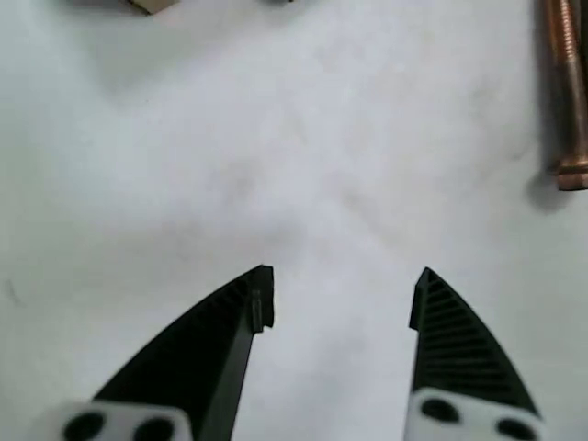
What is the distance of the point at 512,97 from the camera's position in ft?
0.548

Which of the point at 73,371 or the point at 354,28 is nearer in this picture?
the point at 354,28

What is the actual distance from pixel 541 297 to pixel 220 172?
5.84 inches

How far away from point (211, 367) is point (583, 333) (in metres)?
0.169

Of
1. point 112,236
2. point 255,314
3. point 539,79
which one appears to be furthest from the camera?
point 112,236

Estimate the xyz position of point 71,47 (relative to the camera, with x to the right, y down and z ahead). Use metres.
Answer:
(-0.097, -0.075, 0.181)

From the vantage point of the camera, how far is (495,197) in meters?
0.173

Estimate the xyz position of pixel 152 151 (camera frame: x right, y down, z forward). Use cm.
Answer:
(-6.3, -3.0, 18.4)

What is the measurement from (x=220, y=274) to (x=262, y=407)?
0.068 metres

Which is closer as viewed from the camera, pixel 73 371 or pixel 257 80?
pixel 257 80

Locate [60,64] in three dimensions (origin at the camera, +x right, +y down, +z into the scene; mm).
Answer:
(-103, -68, 183)

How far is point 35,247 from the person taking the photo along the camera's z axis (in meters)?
0.194

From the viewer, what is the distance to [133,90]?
0.181 meters

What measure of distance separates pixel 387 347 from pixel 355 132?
97 mm

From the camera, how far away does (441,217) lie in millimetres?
177

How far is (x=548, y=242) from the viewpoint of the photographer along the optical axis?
174mm

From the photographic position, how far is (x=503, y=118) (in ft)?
0.553

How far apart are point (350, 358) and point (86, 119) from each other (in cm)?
16.0

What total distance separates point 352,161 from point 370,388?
10.5 centimetres

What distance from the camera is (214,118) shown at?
0.589 feet

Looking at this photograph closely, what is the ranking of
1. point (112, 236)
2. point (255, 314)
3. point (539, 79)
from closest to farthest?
1. point (255, 314)
2. point (539, 79)
3. point (112, 236)

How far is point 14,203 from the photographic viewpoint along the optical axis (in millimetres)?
192
